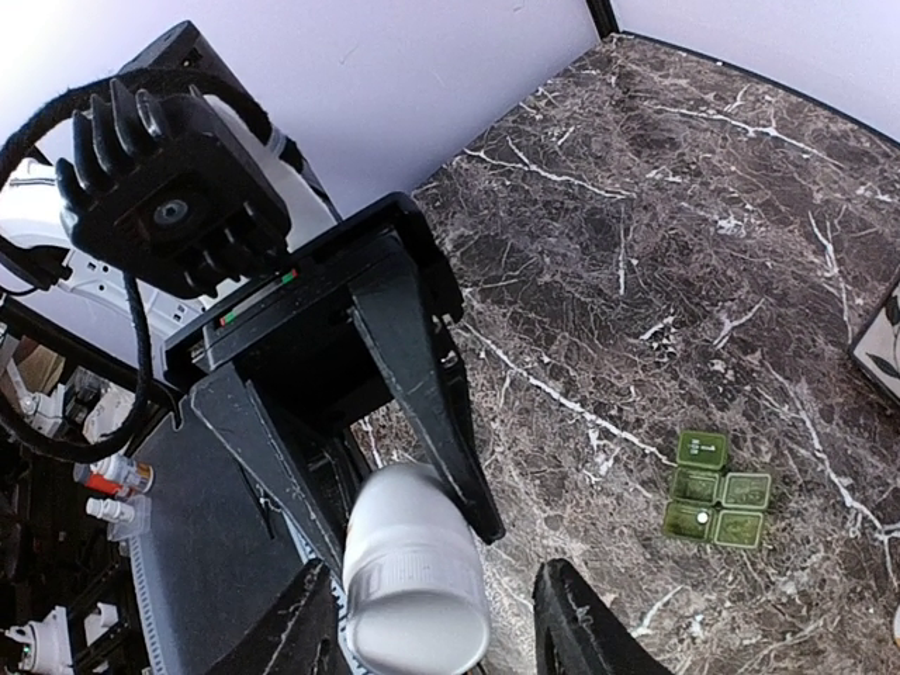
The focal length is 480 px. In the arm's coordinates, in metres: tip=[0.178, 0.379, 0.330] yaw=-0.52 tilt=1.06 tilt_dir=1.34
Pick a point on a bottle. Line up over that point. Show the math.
Bottle: at (414, 575)
Where the gripper would land: (438, 583)
Gap right in the picture ≈ 0.002 m
Gap up in the picture ≈ 0.001 m
Picture right, in the arm's axes = (cos(yaw), sin(yaw)) = (cos(-0.52), sin(-0.52)) = (0.868, -0.497)
Picture up, in the arm's axes = (-sin(yaw), cos(yaw)) = (0.497, 0.868)
Move = gap right × picture right + gap up × picture up = 0.002 × (0.868, -0.497) + 0.001 × (0.497, 0.868) = (0.002, 0.000) m
New position = tip + move = (0.178, 0.379) + (0.002, 0.000) = (0.180, 0.379) m
Length of the move = √(0.002² + 0.000²) = 0.002 m
Lined up before the move (within 0.02 m)? 0.002 < 0.02, so yes
